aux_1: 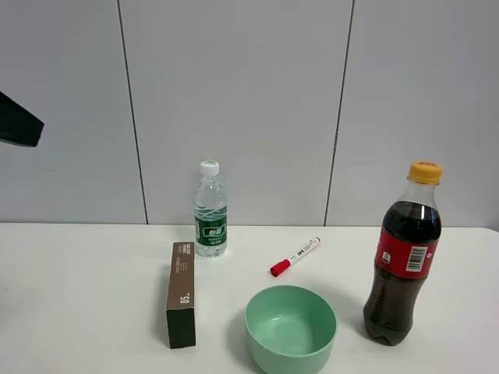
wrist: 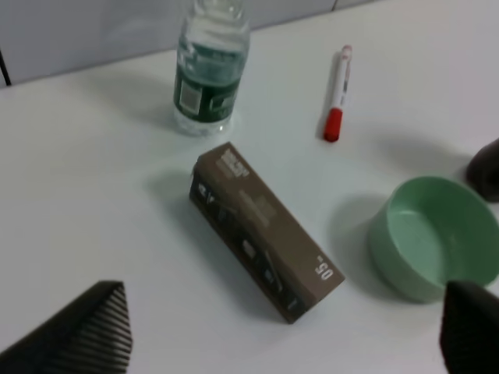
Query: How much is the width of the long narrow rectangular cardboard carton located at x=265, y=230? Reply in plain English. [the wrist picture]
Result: To fit around the long narrow rectangular cardboard carton located at x=265, y=230, the fingers should spread 5.9 cm.
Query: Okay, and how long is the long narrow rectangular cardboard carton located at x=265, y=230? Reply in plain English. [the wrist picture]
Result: The longest side of the long narrow rectangular cardboard carton located at x=265, y=230 is approximately 14.8 cm.
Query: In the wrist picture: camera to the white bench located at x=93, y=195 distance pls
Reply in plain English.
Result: The distance between the lens and the white bench located at x=93, y=195 is 39.7 cm.
